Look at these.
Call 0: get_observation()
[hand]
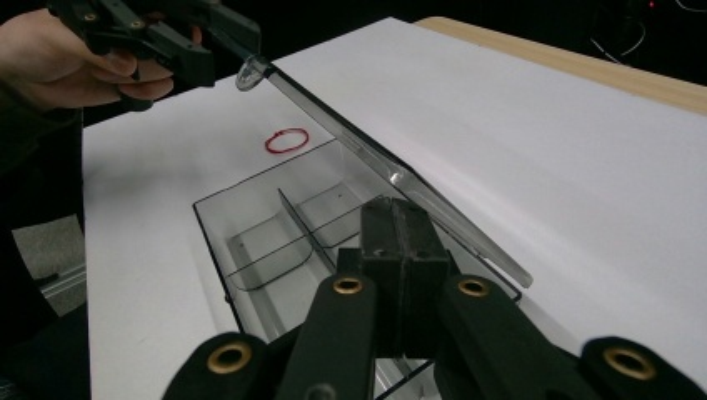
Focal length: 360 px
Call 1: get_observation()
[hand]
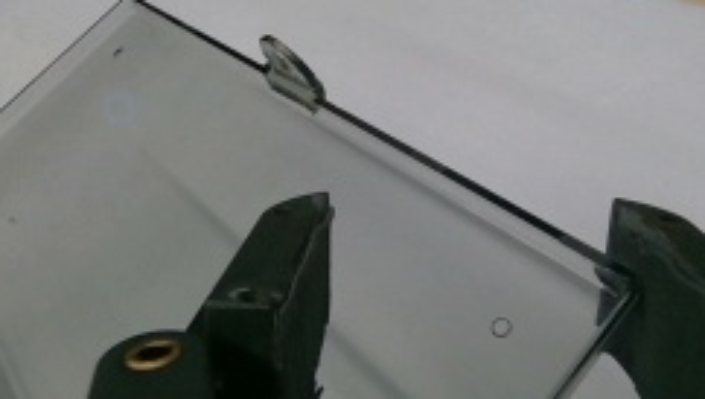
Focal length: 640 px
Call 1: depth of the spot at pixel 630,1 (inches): 9.6
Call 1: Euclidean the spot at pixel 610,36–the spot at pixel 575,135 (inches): 2.2
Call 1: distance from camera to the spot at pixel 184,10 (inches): 13.3
